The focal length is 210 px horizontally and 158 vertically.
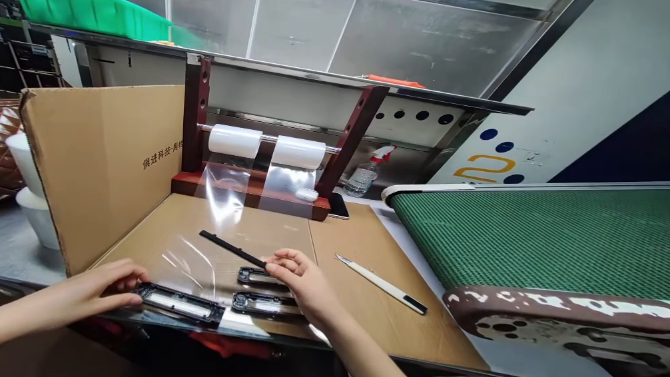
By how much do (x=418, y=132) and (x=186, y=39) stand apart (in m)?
0.749

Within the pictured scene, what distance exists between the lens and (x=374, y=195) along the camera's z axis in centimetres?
81.6

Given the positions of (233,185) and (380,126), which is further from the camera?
(380,126)

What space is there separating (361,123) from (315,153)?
0.396ft

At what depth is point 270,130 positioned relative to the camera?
62.5 centimetres

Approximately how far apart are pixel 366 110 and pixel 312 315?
44.4cm

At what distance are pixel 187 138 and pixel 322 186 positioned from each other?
0.374 meters

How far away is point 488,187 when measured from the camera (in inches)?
26.32

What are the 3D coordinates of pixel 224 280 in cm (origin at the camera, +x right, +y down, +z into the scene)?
(-16.4, 18.8, 29.8)

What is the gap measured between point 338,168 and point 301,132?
0.296 meters

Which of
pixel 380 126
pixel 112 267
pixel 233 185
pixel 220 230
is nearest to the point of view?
pixel 112 267

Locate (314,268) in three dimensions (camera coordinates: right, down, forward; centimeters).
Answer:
(-3.0, 14.5, 30.4)

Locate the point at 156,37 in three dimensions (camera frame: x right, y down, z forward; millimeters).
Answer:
(-404, -478, 345)

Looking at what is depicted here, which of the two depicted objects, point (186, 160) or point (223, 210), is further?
point (186, 160)

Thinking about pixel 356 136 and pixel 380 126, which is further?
pixel 380 126

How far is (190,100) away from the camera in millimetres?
345

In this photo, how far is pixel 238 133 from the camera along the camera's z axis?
413mm

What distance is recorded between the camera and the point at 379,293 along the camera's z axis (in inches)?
16.19

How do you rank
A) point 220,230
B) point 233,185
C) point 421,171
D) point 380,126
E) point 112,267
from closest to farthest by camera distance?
point 112,267 → point 220,230 → point 233,185 → point 380,126 → point 421,171

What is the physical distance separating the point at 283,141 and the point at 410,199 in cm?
38.6

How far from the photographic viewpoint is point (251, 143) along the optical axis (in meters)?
0.428

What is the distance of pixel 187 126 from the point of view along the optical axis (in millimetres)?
383

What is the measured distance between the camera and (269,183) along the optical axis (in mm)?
446
